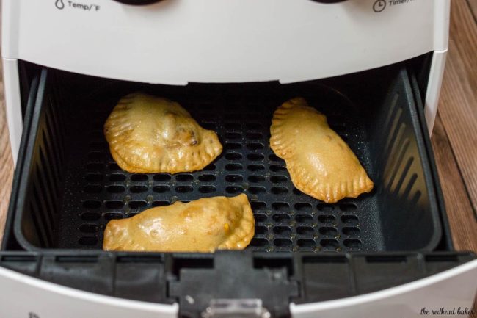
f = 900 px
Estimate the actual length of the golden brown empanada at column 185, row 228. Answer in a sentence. The estimate for the length of the golden brown empanada at column 185, row 228 is 3.7 inches.
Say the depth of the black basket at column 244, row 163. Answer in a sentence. The distance between the lens and the black basket at column 244, row 163 is 23.8 inches.
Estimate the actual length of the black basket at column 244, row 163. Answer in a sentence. The real-world length of the black basket at column 244, row 163 comes to approximately 10.4 inches.
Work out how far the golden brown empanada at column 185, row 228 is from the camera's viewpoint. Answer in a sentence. The z-distance from the camera to the golden brown empanada at column 185, row 228 is 22.1 inches.
